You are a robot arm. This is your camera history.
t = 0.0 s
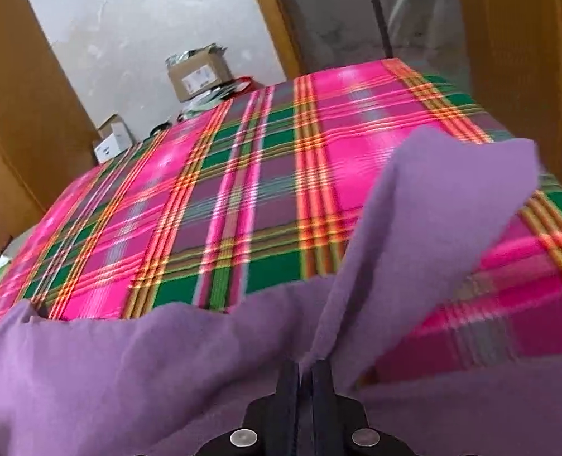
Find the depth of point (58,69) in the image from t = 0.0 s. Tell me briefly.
Looks like 1274 mm.
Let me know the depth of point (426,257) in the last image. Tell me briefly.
Roughly 170 mm from the viewpoint.
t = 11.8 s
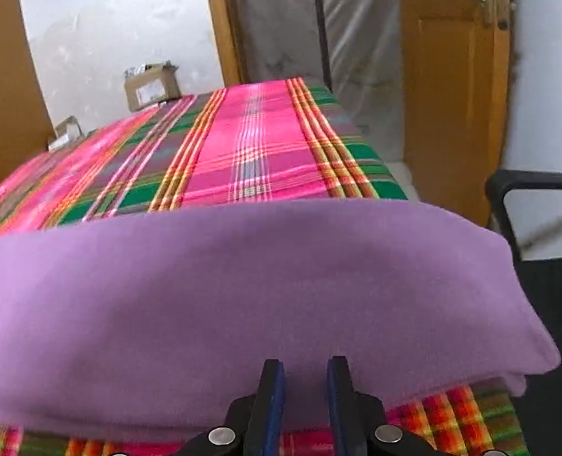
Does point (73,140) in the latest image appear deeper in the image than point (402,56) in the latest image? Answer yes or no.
no
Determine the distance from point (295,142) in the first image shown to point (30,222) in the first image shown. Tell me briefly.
Around 1328 mm.
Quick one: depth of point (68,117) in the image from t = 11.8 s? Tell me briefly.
Around 1474 mm.
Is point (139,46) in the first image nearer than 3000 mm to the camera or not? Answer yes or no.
yes
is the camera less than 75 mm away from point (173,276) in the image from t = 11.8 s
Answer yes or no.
no
